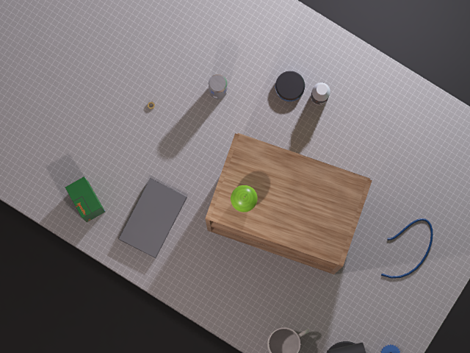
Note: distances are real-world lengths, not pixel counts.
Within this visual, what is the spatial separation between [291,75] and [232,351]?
123.6cm

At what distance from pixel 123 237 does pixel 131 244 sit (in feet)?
0.11

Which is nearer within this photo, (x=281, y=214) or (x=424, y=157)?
(x=281, y=214)

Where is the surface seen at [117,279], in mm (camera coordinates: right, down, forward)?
(-395, 344, 6016)

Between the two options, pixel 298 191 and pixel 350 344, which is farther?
pixel 350 344

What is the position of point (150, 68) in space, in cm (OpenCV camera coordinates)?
(-24.2, -31.0, 516.9)

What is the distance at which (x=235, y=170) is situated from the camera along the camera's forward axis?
4.71m

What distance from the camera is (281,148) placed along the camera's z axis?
15.455 ft

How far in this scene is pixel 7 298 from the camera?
19.713 ft

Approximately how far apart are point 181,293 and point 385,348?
60.2cm

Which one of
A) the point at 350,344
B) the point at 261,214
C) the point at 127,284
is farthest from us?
the point at 127,284

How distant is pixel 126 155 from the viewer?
514.2 centimetres

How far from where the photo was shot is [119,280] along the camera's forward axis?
236.82 inches

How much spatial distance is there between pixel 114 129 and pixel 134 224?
285mm

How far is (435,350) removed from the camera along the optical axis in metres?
5.99

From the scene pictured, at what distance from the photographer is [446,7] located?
20.054 feet

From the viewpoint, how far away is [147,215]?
5.10m
